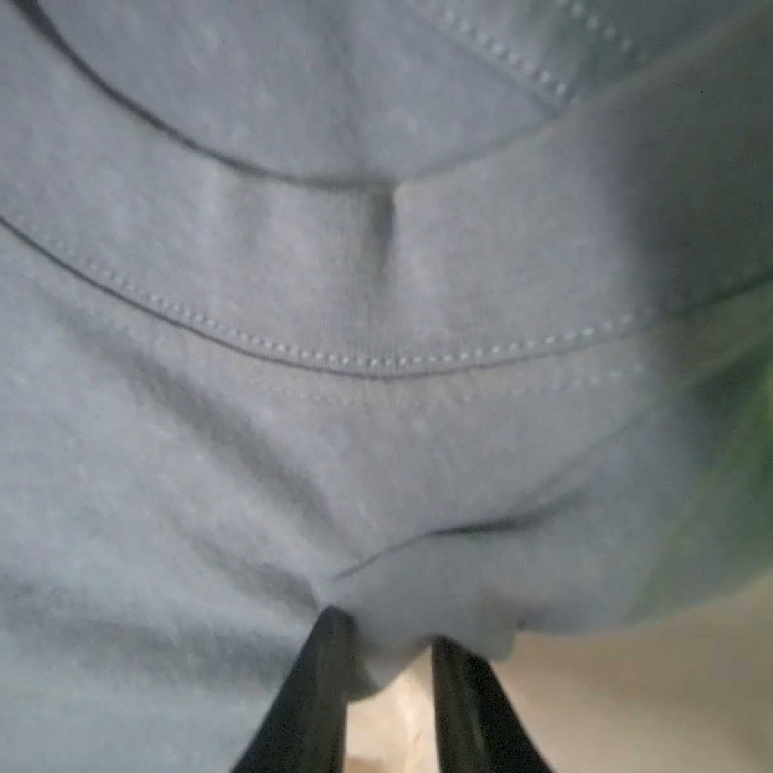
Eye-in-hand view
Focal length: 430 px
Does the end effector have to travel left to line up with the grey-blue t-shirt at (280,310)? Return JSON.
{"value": true}
